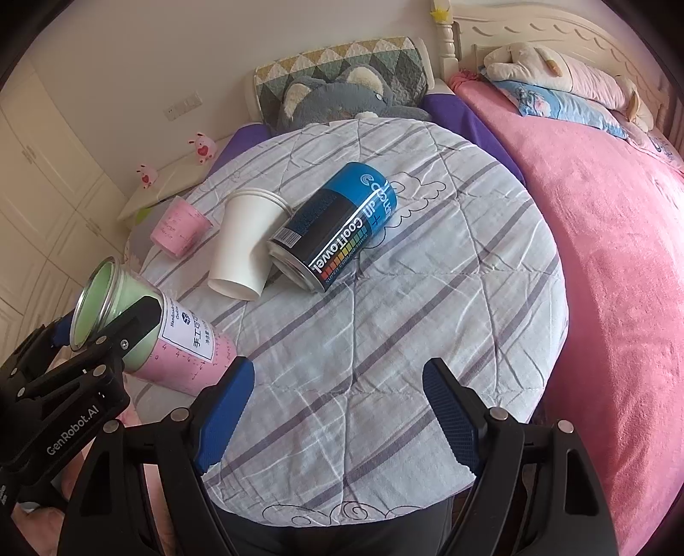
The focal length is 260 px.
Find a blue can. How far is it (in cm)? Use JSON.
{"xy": [343, 215], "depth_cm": 19.6}
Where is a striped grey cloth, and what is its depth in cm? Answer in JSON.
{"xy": [338, 437], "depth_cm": 16.4}
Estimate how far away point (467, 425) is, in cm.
6.9
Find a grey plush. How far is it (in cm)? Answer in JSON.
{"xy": [340, 99], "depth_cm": 70.0}
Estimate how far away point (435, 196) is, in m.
0.251
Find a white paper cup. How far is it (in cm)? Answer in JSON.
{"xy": [240, 265], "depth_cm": 21.0}
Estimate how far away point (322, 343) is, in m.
0.204
